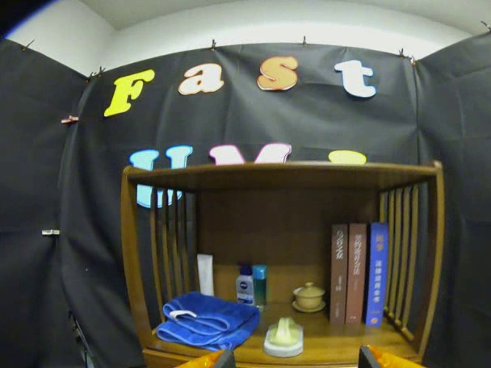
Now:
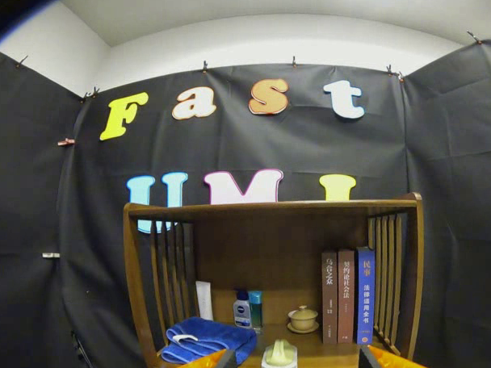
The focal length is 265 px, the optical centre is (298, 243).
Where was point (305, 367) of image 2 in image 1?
[311, 348]
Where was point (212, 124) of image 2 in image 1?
[220, 99]
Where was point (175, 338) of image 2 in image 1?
[172, 314]
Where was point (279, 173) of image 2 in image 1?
[287, 148]
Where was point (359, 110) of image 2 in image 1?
[371, 90]
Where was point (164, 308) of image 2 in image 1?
[162, 282]
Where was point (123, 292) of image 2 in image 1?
[123, 270]
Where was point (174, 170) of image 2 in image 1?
[179, 144]
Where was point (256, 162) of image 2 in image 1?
[264, 136]
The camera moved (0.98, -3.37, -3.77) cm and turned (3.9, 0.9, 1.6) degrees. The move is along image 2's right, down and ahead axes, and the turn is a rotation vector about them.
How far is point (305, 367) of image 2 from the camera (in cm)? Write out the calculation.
Same point in image 1: (311, 348)
Lens distortion: too large to triangulate
Depth by eye: about 50.3 cm
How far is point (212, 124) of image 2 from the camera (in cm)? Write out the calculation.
Same point in image 1: (220, 99)
Lens distortion: too large to triangulate
Depth by eye: about 113.7 cm
